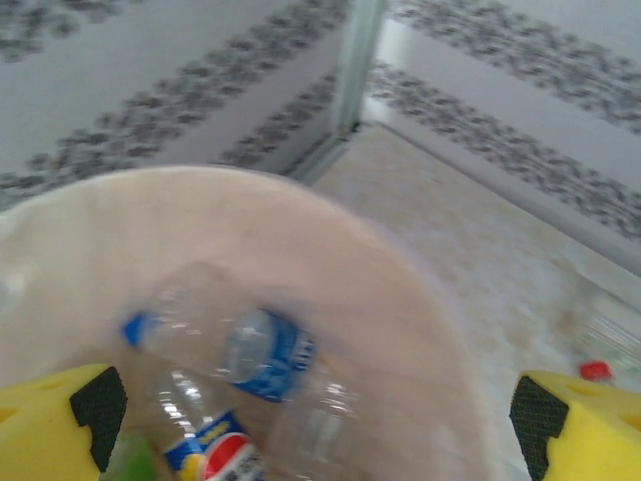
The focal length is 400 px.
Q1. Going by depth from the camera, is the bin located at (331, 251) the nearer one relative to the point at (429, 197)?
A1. yes

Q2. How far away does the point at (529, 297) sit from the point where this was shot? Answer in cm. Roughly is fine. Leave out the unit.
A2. 53

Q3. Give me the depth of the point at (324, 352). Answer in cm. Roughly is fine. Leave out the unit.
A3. 30

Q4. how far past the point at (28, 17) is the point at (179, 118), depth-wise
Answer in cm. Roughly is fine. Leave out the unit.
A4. 15

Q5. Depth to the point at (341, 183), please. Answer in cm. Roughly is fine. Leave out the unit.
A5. 60

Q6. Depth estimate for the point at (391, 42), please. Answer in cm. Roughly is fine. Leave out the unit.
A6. 57

